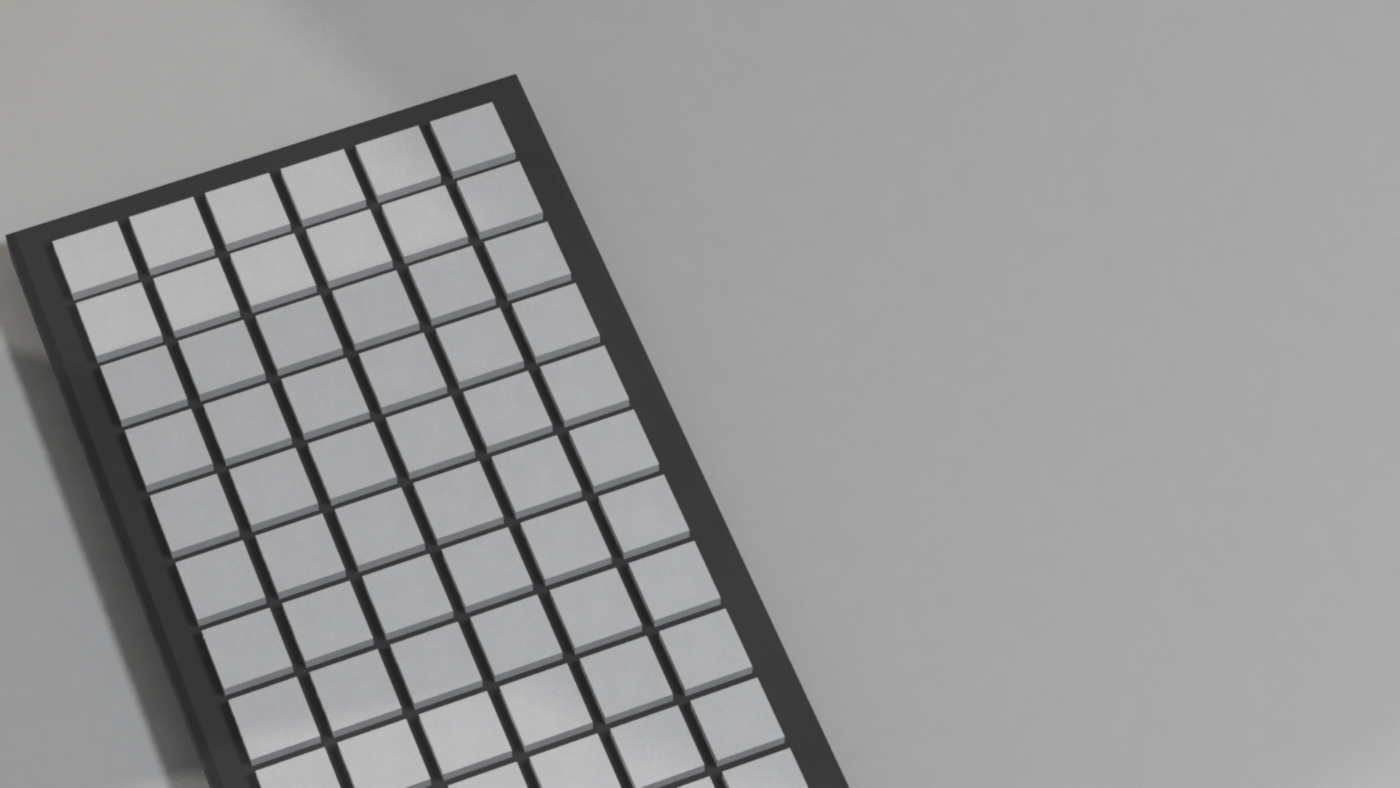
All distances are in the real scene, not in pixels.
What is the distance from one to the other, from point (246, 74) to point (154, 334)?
0.300 feet

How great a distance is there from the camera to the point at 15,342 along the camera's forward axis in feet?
3.346

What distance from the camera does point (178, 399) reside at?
99.1cm

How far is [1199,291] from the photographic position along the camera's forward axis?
1.027 m

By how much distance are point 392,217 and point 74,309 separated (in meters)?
0.078

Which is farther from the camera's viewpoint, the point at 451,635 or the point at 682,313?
the point at 682,313

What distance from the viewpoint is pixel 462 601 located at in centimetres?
96.3

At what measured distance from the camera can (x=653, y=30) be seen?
3.511 feet

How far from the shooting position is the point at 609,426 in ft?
3.237

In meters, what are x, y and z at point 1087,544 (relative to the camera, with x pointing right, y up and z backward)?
(0.090, -0.035, -0.989)

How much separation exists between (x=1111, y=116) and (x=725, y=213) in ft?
0.327

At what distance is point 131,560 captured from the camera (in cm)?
97.3

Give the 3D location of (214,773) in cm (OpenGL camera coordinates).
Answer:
(-10.7, -8.4, -94.3)

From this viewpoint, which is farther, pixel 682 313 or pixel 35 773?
pixel 682 313

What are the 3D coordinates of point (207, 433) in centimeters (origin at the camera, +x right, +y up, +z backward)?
(-11.4, -0.9, -98.9)

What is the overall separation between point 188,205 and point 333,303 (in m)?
0.044

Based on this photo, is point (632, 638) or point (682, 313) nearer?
point (632, 638)

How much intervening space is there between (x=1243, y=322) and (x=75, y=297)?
0.910 ft

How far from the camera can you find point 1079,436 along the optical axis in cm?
100.5

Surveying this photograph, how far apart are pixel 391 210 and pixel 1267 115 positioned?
0.218m

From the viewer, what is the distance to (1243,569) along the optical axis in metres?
0.986
